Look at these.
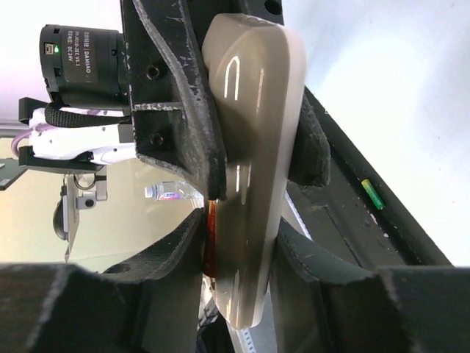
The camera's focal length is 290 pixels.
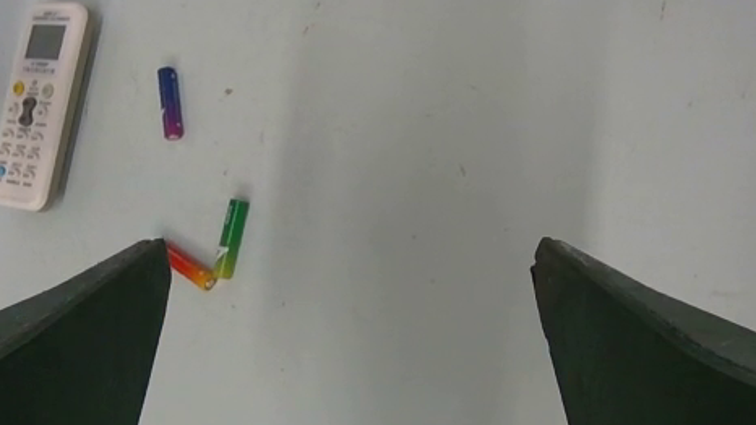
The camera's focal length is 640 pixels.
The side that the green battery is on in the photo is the left.
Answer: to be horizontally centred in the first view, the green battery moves left.
